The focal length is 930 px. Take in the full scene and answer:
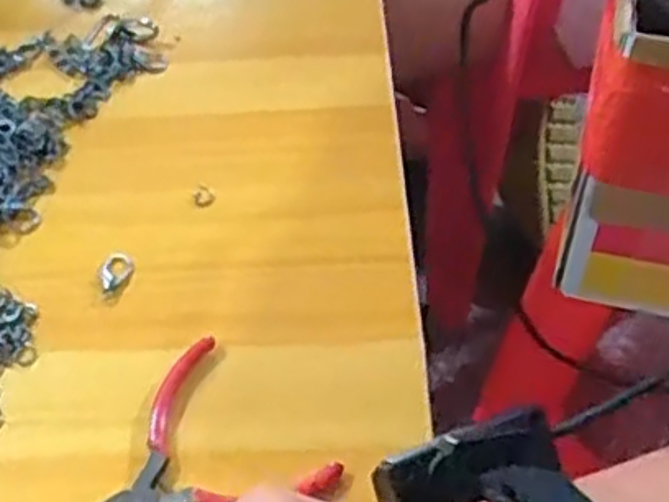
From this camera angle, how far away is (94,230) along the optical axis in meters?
0.487

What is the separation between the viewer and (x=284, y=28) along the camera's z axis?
1.914 feet

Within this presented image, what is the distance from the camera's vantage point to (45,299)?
0.458 metres

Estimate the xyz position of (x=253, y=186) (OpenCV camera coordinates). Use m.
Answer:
(-0.044, -0.035, 0.499)

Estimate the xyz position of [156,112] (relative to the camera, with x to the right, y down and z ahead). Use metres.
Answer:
(-0.104, -0.081, 0.539)

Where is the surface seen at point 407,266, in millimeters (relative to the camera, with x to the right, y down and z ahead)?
(36, 7, 465)

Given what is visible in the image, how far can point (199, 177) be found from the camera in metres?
0.506

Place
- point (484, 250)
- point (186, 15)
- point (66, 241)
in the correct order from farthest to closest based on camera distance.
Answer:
point (484, 250) > point (186, 15) > point (66, 241)

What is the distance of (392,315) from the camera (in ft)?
1.476

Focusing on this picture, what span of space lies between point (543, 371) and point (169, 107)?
34.4 cm

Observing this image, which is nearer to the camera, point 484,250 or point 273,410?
point 273,410

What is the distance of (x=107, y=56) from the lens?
568 mm

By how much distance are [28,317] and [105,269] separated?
0.144ft

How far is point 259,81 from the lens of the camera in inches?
21.56

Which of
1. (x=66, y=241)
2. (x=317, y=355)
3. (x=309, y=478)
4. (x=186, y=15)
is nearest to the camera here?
(x=309, y=478)

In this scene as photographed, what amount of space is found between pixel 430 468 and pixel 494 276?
2.510 ft

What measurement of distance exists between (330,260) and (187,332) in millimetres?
82

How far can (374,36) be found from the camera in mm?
583

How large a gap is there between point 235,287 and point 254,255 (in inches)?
0.99

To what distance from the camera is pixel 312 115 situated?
528mm

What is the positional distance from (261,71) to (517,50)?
33.8cm

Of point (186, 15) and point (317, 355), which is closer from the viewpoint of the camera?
point (317, 355)

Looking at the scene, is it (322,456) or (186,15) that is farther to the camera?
(186,15)
